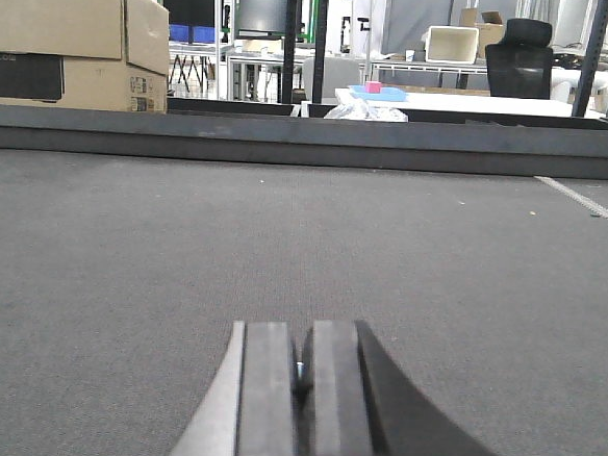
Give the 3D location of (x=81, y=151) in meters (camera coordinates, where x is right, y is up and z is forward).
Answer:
(-0.388, 0.134, 0.900)

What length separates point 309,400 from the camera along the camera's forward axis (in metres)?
0.089

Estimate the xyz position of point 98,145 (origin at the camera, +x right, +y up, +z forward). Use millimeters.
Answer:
(-357, 144, 894)

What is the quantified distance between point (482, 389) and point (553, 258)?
282 mm

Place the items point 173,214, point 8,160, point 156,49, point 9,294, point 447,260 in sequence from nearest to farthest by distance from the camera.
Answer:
point 9,294
point 447,260
point 173,214
point 8,160
point 156,49

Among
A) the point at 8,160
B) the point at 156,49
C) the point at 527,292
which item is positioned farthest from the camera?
the point at 156,49

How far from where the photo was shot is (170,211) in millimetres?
656

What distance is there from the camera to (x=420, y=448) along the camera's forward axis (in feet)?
0.242

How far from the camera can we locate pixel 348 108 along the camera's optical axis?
1.628m

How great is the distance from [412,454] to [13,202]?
0.703 meters

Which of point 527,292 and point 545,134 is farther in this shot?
point 545,134

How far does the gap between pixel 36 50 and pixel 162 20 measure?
0.264m

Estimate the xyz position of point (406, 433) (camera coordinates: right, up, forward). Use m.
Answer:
(0.015, -0.030, 0.077)

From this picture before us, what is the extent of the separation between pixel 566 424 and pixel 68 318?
0.371 metres

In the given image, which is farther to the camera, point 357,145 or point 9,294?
point 357,145

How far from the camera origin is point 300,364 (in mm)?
99

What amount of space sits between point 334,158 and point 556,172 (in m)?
0.389

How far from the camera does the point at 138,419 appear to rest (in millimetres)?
318

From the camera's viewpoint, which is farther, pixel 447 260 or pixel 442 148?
pixel 442 148

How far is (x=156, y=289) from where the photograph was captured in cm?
46.8

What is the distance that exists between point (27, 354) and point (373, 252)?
348mm

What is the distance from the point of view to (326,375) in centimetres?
9.4

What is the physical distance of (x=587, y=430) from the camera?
33.3 cm
